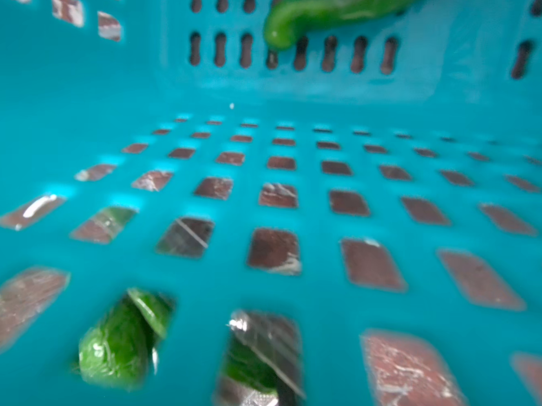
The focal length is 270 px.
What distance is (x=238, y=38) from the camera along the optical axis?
4.56 inches

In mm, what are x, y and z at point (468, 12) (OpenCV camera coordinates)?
(68, -62, 109)

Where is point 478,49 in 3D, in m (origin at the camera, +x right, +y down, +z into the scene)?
(0.073, -0.051, 0.112)

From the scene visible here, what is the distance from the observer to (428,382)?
0.393ft

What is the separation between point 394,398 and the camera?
12.2cm

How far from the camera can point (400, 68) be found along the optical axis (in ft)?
0.38

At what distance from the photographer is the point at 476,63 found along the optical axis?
0.370 feet

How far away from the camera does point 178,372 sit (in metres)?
0.04

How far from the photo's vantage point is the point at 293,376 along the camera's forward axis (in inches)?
3.12

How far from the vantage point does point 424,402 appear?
0.12m

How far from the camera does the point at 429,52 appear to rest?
113mm
